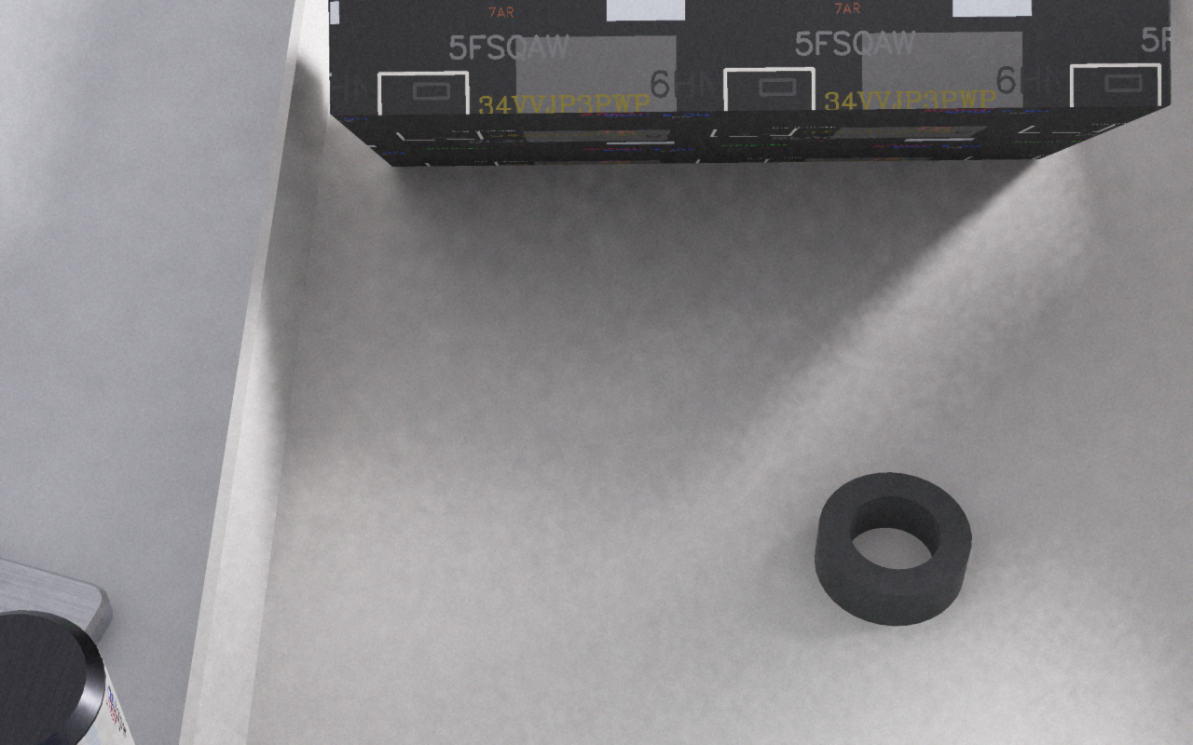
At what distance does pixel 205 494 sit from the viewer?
70.9cm

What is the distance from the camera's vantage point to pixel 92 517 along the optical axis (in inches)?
27.65

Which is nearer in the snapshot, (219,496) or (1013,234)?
(219,496)

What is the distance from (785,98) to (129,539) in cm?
28.7

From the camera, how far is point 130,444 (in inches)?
28.55

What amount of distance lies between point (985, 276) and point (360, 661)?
0.997 ft

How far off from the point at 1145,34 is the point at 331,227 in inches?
13.46

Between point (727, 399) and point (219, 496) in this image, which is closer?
point (219, 496)

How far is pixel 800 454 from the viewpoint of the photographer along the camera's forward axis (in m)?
0.71

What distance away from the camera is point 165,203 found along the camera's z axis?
81.3 centimetres

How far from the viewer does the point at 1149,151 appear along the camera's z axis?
825 mm

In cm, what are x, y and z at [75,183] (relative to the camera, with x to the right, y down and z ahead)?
(-22.6, -8.2, 82.2)

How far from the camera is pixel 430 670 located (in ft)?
2.15

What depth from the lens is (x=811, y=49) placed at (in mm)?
636

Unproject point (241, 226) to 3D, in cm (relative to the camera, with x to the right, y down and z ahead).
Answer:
(-15.1, -6.2, 80.3)

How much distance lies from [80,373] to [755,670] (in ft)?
0.97

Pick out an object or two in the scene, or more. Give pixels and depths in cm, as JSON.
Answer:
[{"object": "box", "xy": [740, 78], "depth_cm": 63.6}]
